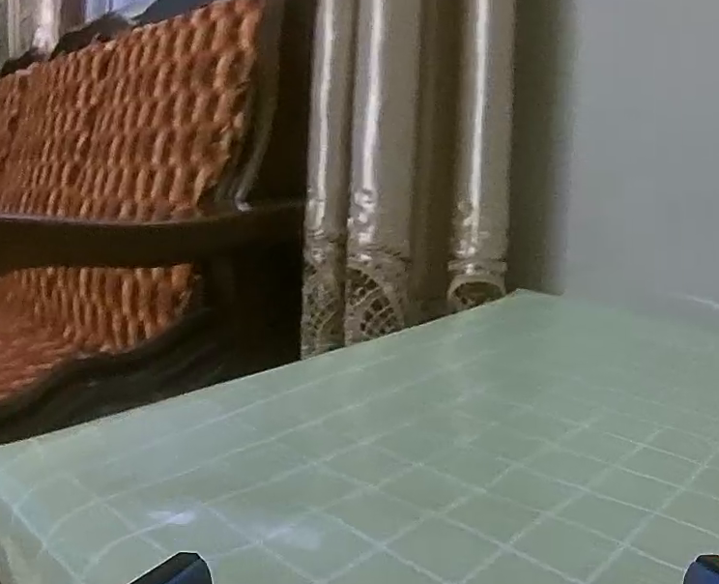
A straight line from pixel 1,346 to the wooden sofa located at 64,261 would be 48.3 centimeters long.
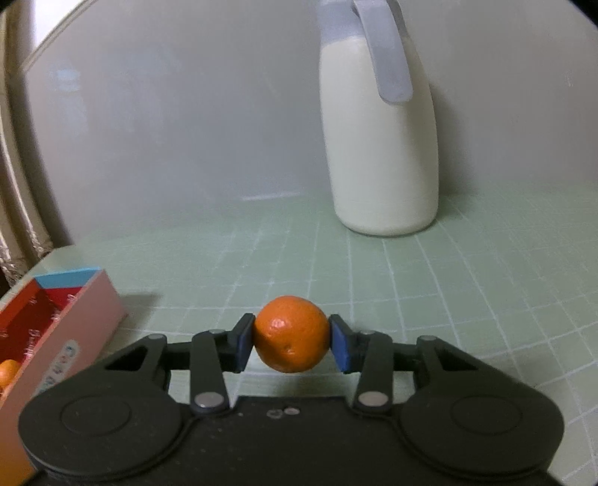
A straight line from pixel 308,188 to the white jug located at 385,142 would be 18.7 centimeters long.
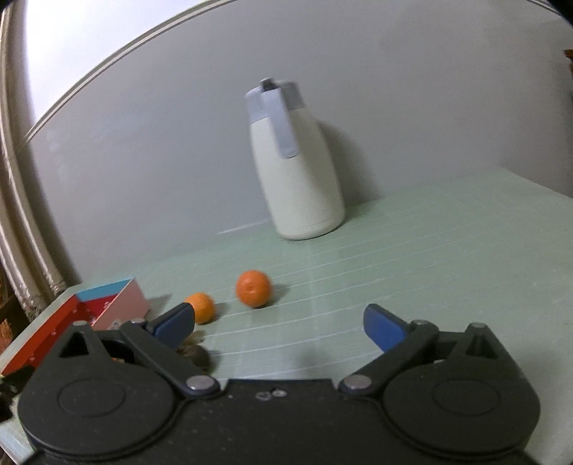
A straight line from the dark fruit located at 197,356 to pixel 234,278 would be 18.3 centimeters long.
